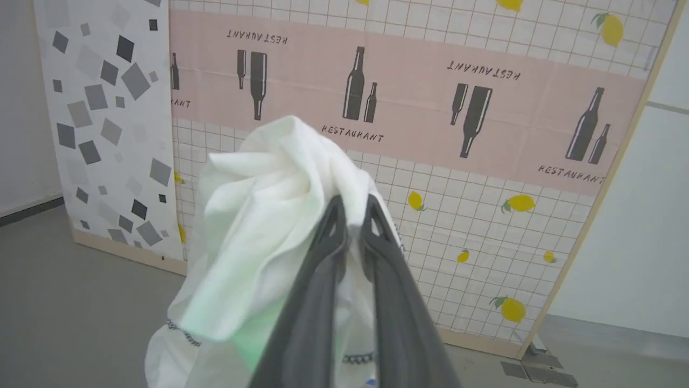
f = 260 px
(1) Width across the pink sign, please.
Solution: 29.2 centimetres.
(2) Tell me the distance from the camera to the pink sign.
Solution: 65.4 centimetres.
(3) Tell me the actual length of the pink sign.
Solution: 121.6 centimetres.
